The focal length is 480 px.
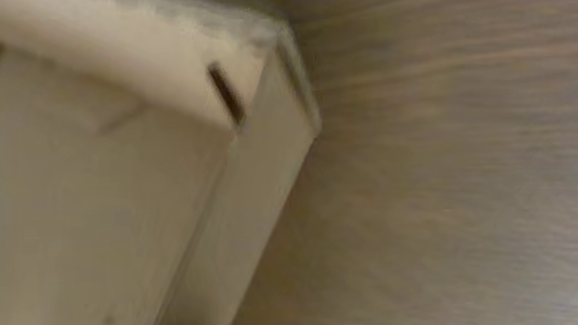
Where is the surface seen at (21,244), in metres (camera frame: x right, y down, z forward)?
(-0.107, 0.033, 0.179)

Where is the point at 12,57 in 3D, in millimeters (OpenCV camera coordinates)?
(-117, -45, 194)

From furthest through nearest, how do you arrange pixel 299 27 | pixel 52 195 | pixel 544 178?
pixel 52 195 > pixel 299 27 > pixel 544 178

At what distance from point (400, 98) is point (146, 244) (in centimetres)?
9.7

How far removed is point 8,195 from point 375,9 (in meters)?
0.15

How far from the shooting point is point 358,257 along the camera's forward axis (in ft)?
0.51

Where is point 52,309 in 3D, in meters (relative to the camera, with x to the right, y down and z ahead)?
(-0.091, 0.056, 0.172)

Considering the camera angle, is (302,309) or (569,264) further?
(302,309)

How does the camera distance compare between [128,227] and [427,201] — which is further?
[128,227]

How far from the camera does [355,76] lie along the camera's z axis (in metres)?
0.15

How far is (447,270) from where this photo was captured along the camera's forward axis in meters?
0.14

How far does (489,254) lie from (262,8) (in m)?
0.10

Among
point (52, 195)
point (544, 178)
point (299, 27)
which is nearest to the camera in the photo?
point (544, 178)

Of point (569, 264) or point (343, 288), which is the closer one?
point (569, 264)

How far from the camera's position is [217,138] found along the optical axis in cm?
16.2

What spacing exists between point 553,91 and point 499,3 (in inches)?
1.01

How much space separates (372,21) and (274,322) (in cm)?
10.5

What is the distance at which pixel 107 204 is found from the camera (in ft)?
0.56

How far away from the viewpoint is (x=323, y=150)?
0.509 ft

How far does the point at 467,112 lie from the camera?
0.14m

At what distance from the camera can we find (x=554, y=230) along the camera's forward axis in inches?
5.23

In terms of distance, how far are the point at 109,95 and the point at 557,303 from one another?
158 mm

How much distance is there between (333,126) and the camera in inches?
6.00
